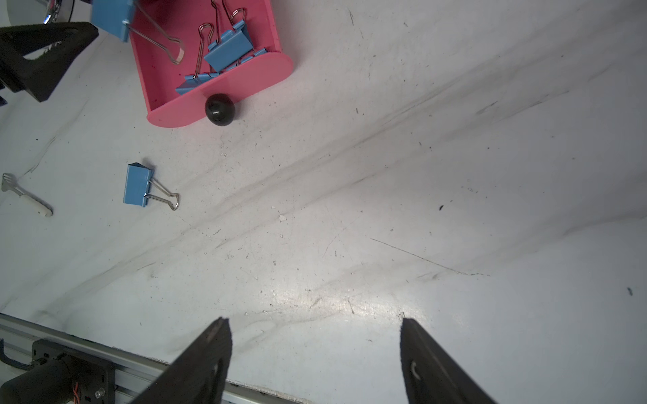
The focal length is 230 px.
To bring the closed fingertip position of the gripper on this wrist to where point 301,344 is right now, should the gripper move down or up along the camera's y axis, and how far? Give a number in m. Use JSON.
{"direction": "down", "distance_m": 0.088}

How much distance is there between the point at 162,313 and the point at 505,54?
45.0cm

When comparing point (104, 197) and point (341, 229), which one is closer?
point (341, 229)

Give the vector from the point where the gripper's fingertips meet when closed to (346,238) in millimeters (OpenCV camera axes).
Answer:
(29, -17, 129)

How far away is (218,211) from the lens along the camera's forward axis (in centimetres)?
27.2

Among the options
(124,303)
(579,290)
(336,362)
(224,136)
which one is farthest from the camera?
(124,303)

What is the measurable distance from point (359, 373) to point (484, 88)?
10.39 inches

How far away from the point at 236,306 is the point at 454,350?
223 mm

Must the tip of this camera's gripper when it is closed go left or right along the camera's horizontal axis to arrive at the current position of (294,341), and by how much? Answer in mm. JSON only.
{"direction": "left", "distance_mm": 24}

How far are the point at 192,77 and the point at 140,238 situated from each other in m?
0.21

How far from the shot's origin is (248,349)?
0.846 ft

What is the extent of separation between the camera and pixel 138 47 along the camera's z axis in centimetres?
25.7

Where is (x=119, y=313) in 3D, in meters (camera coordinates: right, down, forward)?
(-0.283, 0.149, 0.325)

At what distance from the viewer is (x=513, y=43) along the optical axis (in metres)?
0.18

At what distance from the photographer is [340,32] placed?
8.94 inches

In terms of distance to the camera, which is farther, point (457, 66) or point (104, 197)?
point (104, 197)

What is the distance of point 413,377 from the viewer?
8.3 cm

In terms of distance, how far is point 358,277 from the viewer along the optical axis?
22.0 cm

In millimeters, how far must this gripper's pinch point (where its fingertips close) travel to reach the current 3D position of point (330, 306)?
142

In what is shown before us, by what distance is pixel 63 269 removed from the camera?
14.42 inches

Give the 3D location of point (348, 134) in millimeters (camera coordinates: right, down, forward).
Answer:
(32, -62, 224)

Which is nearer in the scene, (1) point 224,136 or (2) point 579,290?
(2) point 579,290

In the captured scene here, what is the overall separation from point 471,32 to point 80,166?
1.753 feet

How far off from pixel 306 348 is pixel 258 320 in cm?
6.1

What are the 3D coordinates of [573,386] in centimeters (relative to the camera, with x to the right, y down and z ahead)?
(19.3, 12.9, 16.9)

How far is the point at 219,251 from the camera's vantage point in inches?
10.66

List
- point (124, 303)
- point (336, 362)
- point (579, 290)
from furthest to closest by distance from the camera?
point (124, 303) → point (336, 362) → point (579, 290)
